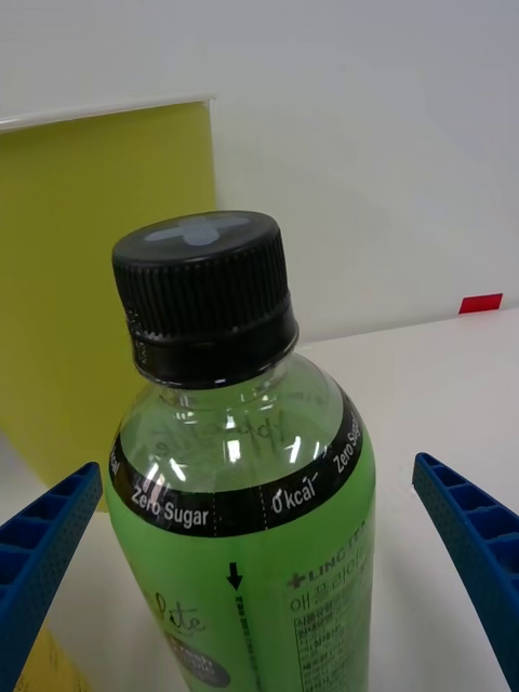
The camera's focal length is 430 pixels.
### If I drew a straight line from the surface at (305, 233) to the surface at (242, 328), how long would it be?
About 338 mm.

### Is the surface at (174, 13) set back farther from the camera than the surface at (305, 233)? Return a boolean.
False

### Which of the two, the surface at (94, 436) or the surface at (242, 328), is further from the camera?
The surface at (94, 436).

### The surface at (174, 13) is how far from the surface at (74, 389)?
About 271 mm.

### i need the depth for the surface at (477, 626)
About 200 mm.

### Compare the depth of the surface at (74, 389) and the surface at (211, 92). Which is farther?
The surface at (211, 92).

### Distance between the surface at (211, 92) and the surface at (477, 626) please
About 380 mm.

